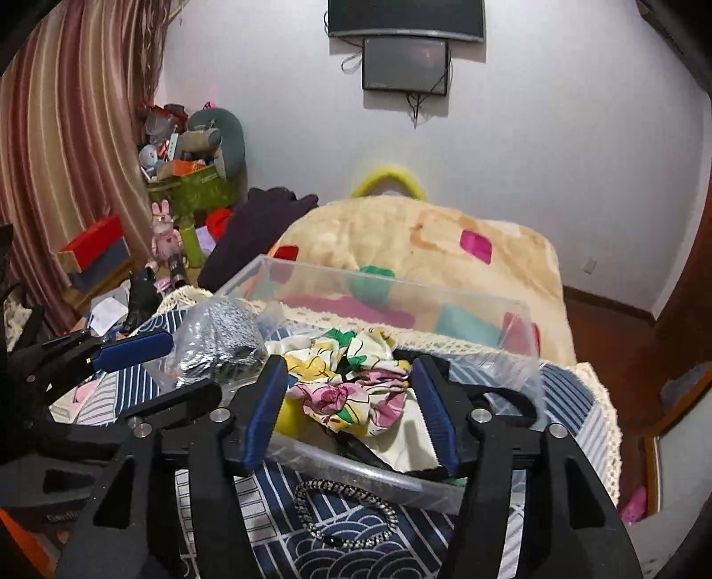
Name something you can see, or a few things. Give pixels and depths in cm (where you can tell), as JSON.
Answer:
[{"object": "cream patterned blanket", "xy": [423, 240], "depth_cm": 58.9}, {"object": "clear plastic box", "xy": [512, 320]}, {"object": "black-and-white braided band", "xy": [347, 512]}, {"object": "floral cloth", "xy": [352, 383], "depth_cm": 14.4}]

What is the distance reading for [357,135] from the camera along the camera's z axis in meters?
1.246

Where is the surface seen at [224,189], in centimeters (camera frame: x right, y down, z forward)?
(-74.4, -64.5, 146.0)

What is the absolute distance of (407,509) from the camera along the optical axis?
0.459 ft

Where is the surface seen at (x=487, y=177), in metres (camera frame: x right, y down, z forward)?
(0.693, -0.591, 1.155)

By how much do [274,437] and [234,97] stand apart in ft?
5.952

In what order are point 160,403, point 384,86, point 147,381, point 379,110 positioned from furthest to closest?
1. point 379,110
2. point 384,86
3. point 147,381
4. point 160,403

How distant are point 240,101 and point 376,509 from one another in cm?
183.5

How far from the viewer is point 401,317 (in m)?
0.249

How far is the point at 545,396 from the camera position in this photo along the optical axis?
17.9cm

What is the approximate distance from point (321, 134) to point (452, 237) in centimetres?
107.2

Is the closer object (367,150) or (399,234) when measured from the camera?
(399,234)

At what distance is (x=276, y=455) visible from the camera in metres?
0.167

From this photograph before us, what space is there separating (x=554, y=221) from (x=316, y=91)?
143.5 cm

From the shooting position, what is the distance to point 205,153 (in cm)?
133.5

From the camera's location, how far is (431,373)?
99mm

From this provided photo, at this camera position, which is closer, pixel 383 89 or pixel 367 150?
pixel 383 89

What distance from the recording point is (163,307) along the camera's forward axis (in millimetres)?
343
